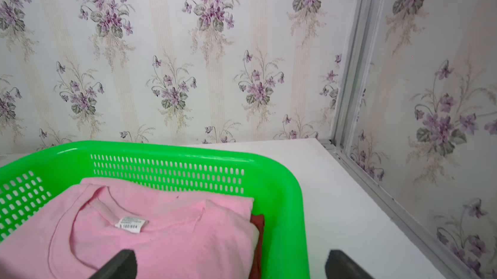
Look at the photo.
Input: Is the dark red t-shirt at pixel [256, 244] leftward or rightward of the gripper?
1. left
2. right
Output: 2
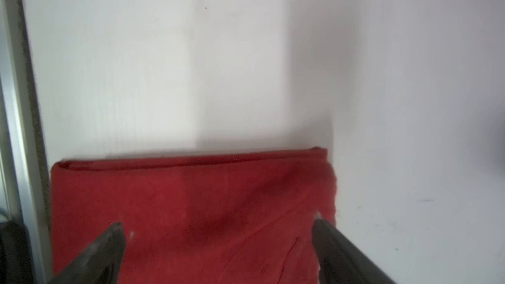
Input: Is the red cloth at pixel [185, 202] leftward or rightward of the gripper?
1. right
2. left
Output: 2
